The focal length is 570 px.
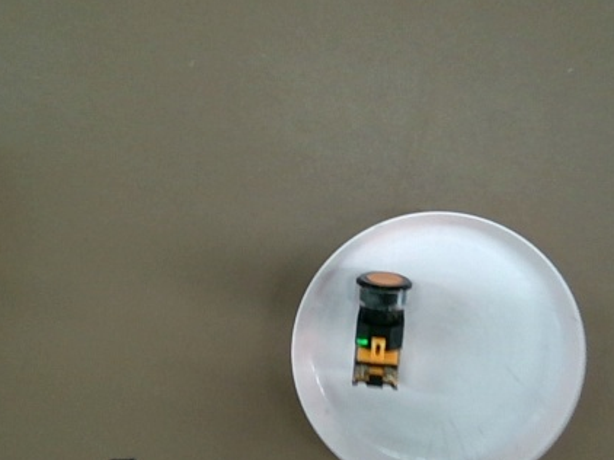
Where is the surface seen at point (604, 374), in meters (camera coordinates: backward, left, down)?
(-0.343, -0.192, 0.093)

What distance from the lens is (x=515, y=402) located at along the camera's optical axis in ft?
1.141

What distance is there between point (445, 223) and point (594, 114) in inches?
4.44

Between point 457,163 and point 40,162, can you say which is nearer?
point 457,163

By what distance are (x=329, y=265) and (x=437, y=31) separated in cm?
16.0

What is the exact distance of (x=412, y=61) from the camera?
1.166 feet

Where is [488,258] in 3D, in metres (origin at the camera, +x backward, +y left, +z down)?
(-0.345, -0.113, 0.018)

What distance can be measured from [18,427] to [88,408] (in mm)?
56

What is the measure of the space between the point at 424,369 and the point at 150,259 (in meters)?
0.197

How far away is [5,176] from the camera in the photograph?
403mm

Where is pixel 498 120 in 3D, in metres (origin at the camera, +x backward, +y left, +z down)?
(-0.349, -0.119, -0.068)

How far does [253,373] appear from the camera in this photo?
381 millimetres

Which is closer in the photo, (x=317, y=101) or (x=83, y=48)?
(x=317, y=101)

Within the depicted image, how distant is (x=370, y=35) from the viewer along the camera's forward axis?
1.178ft

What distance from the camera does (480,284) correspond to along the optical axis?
1.142 feet

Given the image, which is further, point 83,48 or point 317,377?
point 83,48

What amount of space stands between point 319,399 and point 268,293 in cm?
7.8

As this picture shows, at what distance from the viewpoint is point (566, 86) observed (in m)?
0.341

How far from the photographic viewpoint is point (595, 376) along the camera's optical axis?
344mm

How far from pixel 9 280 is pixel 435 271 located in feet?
0.966

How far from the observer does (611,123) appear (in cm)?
33.7
